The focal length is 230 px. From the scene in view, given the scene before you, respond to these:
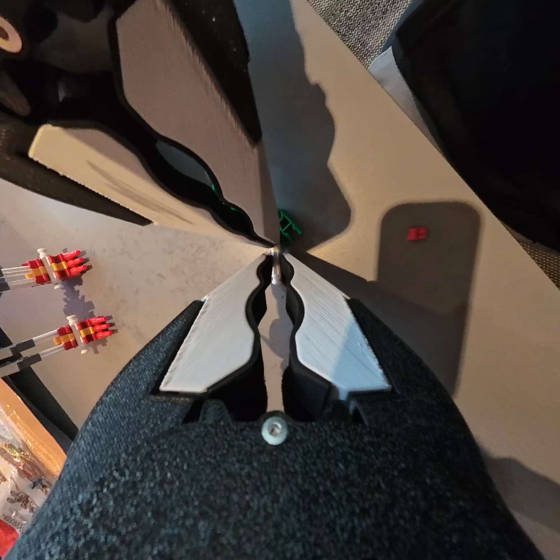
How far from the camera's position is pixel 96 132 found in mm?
71

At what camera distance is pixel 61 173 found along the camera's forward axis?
79mm

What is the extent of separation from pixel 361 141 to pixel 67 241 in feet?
0.781

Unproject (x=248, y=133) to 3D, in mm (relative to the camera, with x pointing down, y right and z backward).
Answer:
(-49, -10, -79)

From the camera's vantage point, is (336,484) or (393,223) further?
(393,223)

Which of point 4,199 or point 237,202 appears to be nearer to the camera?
point 237,202

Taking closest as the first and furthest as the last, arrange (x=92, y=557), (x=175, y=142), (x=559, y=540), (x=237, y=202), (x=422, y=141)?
(x=92, y=557) < (x=175, y=142) < (x=237, y=202) < (x=422, y=141) < (x=559, y=540)

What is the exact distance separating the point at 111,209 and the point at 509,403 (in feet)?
0.753

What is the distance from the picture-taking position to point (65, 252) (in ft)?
0.660

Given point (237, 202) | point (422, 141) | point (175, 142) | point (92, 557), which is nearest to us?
point (92, 557)

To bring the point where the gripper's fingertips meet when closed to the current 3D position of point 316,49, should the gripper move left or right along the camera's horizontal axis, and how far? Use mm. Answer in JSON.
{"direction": "right", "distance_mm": 20}

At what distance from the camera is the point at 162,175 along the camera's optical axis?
9.1 cm

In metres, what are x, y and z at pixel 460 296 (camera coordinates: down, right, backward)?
(0.009, 0.102, -0.133)

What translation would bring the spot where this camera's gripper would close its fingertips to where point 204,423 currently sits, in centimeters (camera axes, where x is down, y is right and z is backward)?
(4.8, -1.7, 9.9)

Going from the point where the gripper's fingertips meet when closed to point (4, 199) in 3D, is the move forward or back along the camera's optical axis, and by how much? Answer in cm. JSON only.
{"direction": "forward", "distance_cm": 5.4}

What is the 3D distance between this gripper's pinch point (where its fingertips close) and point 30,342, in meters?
0.193

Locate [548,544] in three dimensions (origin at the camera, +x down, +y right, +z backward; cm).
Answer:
(16.7, 16.9, -14.8)

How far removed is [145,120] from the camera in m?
0.070

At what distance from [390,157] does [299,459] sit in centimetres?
14.2

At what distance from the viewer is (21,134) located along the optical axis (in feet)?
0.224

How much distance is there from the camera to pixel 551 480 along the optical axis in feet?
0.460

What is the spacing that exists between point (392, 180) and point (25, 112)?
0.483 feet

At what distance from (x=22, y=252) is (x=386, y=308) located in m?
0.311

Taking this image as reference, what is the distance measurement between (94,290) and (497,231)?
0.286m

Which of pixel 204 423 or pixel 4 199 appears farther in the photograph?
pixel 4 199

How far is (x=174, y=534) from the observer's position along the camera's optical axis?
0.125ft

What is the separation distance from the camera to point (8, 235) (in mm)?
214
